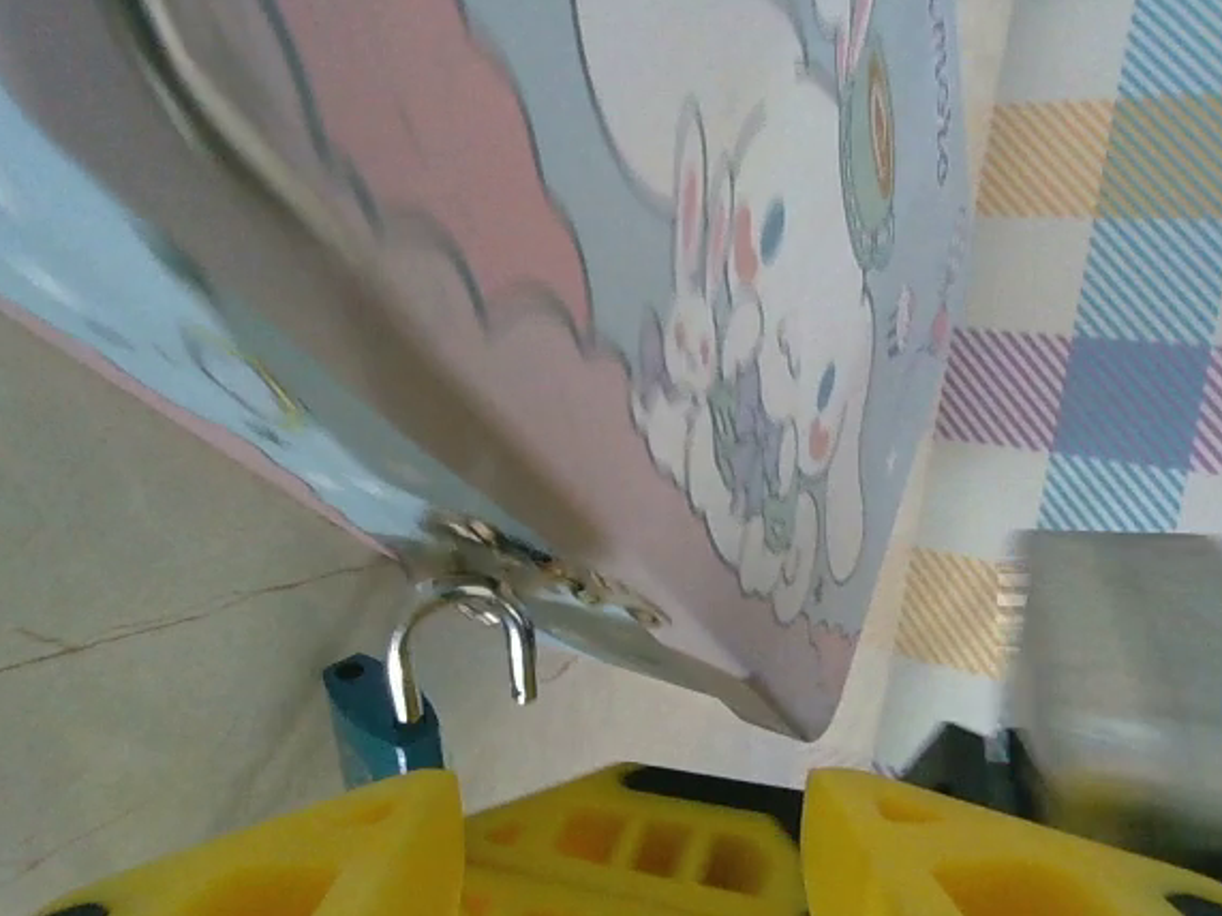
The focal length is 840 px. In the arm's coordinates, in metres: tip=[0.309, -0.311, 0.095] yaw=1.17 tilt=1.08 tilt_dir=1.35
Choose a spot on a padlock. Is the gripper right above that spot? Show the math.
Padlock: at (382, 728)
Where the gripper would land: (194, 660)
Error right in the picture ≈ 0.012 m
Error up in the picture ≈ -0.010 m
Picture right, in the arm's axes = (cos(yaw), sin(yaw)) = (cos(1.17), sin(1.17)) = (0.390, 0.921)
Picture up, in the arm's axes = (-sin(yaw), cos(yaw)) = (-0.921, 0.390)
Move = error right × picture right + error up × picture up = 0.012 × (0.390, 0.921) + (-0.010) × (-0.921, 0.390) = (0.014, 0.007) m
New position = tip + move = (0.309, -0.311) + (0.014, 0.007) = (0.323, -0.304) m
Distance to move = √(0.014² + 0.007²) = 0.016 m
Lined up (within 0.02 m)? 0.016 < 0.02, so yes
